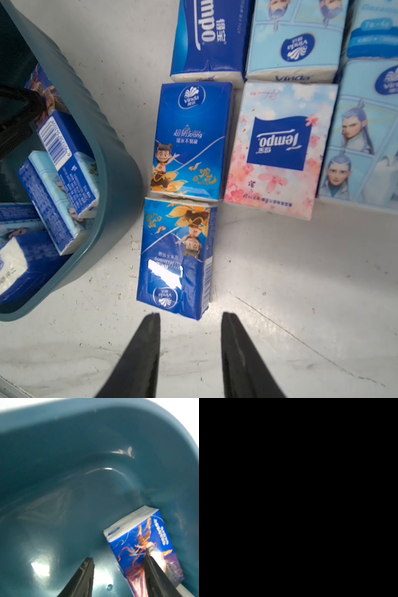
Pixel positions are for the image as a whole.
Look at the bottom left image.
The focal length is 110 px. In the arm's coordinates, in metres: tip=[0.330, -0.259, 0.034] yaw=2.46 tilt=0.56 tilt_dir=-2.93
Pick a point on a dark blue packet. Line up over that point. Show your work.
Dark blue packet: pixel (132, 535)
Going straight down, the gripper lands at: (116, 561)
Offset right in the picture ≈ 0.011 m
Offset up in the picture ≈ 0.022 m
Picture right, in the arm's axes = (cos(yaw), sin(yaw)) = (cos(2.46), sin(2.46)) = (-0.777, 0.630)
Picture up, in the arm's axes = (-sin(yaw), cos(yaw)) = (-0.630, -0.777)
Move = offset right × picture right + offset up × picture up = 0.011 × (-0.777, 0.630) + 0.022 × (-0.630, -0.777) = (-0.022, -0.010) m
Goal = tip + move = (0.330, -0.259) + (-0.022, -0.010) = (0.308, -0.269) m
Length of the move = √((-0.022)² + (-0.010)²) = 0.024 m
Lined up before moving (within 0.02 m)? 0.024 ≥ 0.02, so no
